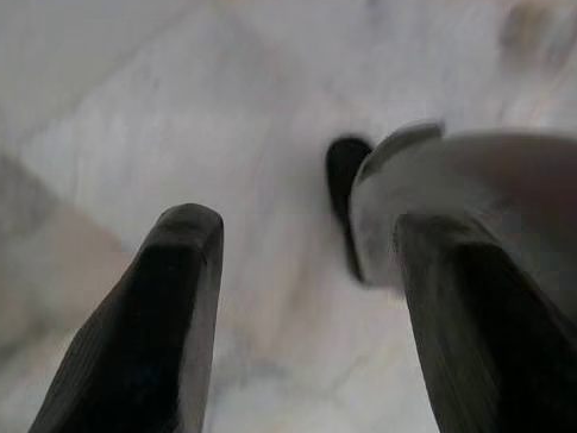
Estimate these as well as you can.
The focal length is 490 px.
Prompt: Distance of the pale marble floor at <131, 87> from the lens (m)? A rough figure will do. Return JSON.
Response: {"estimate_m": 0.61}

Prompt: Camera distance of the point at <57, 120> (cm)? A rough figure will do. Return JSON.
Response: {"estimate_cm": 61}

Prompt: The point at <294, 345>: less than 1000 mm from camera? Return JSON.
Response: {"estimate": true}

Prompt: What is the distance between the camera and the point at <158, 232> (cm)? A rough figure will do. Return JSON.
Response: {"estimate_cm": 8}

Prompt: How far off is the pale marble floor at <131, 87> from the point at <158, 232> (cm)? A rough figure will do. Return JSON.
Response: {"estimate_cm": 58}

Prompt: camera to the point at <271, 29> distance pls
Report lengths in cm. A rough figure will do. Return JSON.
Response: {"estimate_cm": 60}

